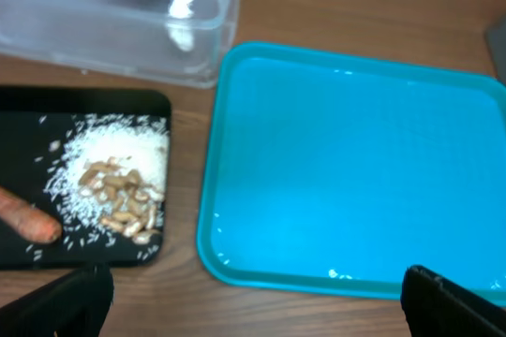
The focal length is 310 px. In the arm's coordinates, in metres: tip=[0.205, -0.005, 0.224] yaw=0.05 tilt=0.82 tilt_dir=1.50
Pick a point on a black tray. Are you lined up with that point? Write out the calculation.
Black tray: pixel (5, 137)
Where the gripper would land if lowered straight down: (229, 279)
Error right in the picture ~ -0.252 m
Error up in the picture ~ 0.145 m
Picture right, in the arm's axes = (cos(yaw), sin(yaw)) = (cos(0.05), sin(0.05)) = (0.999, 0.050)
Picture up, in the arm's axes = (-sin(yaw), cos(yaw)) = (-0.050, 0.999)
Move = error right * picture right + error up * picture up = -0.252 * (0.999, 0.050) + 0.145 * (-0.050, 0.999) = (-0.259, 0.132) m
Target = tip + move = (0.205, -0.005) + (-0.259, 0.132) = (-0.054, 0.127) m
Distance to move = sqrt((-0.259)**2 + 0.132**2) = 0.291 m
Lined up (within 0.02 m)? 0.291 >= 0.02, so no
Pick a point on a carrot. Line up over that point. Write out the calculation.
Carrot: pixel (37, 227)
Where the gripper would land if lowered straight down: (229, 279)
Error right in the picture ~ -0.182 m
Error up in the picture ~ 0.043 m
Picture right, in the arm's axes = (cos(yaw), sin(yaw)) = (cos(0.05), sin(0.05)) = (0.999, 0.050)
Picture up, in the arm's axes = (-sin(yaw), cos(yaw)) = (-0.050, 0.999)
Move = error right * picture right + error up * picture up = -0.182 * (0.999, 0.050) + 0.043 * (-0.050, 0.999) = (-0.184, 0.034) m
Target = tip + move = (0.205, -0.005) + (-0.184, 0.034) = (0.021, 0.029) m
Distance to move = sqrt((-0.184)**2 + 0.034**2) = 0.187 m
Lined up to begin with (within 0.02 m)? 0.187 >= 0.02, so no
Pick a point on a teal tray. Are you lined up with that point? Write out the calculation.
Teal tray: pixel (371, 179)
Where the gripper would land if lowered straight down: (229, 279)
Error right in the picture ~ 0.167 m
Error up in the picture ~ 0.115 m
Picture right, in the arm's axes = (cos(yaw), sin(yaw)) = (cos(0.05), sin(0.05)) = (0.999, 0.050)
Picture up, in the arm's axes = (-sin(yaw), cos(yaw)) = (-0.050, 0.999)
Move = error right * picture right + error up * picture up = 0.167 * (0.999, 0.050) + 0.115 * (-0.050, 0.999) = (0.161, 0.123) m
Target = tip + move = (0.205, -0.005) + (0.161, 0.123) = (0.366, 0.118) m
Distance to move = sqrt(0.161**2 + 0.123**2) = 0.203 m
Lined up (within 0.02 m)? 0.203 >= 0.02, so no
